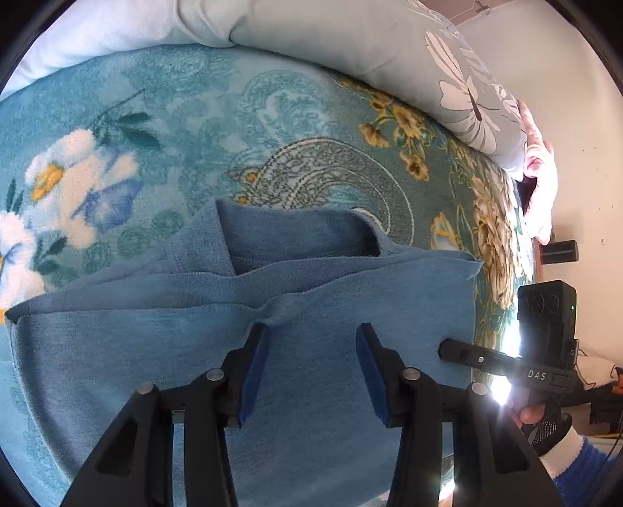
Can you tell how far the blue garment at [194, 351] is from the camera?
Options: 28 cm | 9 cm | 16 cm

9 cm

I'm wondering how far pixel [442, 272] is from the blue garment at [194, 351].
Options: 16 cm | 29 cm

16 cm

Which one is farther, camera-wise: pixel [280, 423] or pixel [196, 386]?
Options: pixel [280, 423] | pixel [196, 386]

pixel [280, 423]

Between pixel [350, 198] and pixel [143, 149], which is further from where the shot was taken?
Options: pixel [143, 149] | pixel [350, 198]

pixel [350, 198]

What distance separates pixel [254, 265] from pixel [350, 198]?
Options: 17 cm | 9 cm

9 cm

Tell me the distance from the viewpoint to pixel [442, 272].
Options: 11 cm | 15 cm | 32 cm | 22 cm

15 cm

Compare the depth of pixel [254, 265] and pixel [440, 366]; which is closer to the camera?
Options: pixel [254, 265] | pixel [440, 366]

pixel [254, 265]

